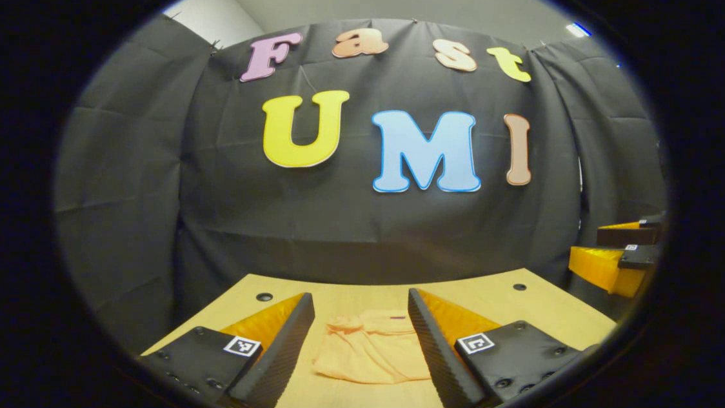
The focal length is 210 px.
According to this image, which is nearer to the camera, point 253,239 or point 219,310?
point 219,310

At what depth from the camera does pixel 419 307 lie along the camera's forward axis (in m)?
0.112

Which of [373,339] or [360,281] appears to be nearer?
[373,339]

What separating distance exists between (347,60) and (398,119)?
14.51 inches

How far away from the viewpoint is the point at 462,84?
2.004ft

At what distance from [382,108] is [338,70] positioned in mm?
262

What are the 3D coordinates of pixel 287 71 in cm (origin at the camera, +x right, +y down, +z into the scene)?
(-31.2, -62.4, 64.8)

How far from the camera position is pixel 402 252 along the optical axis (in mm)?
690

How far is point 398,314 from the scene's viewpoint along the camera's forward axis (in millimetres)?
517

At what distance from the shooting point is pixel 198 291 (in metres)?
0.773

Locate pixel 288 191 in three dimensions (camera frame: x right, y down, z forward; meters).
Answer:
(-0.261, -0.050, 0.695)

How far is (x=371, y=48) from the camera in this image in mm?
621

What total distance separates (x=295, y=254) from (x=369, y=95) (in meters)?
0.708

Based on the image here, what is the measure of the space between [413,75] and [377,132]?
31.5 cm

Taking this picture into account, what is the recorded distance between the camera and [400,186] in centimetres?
66.8

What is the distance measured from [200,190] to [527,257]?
1499 millimetres

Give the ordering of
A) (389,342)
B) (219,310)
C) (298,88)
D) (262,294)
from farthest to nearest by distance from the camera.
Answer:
(298,88)
(262,294)
(219,310)
(389,342)

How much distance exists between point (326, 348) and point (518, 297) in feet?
2.107

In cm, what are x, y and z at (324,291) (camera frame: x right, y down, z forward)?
(-13.3, 34.7, 65.3)

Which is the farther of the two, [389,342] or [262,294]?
[262,294]

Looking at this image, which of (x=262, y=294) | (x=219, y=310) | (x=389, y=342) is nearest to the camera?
(x=389, y=342)

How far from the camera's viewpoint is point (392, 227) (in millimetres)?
683

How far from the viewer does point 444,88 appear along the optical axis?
0.619m
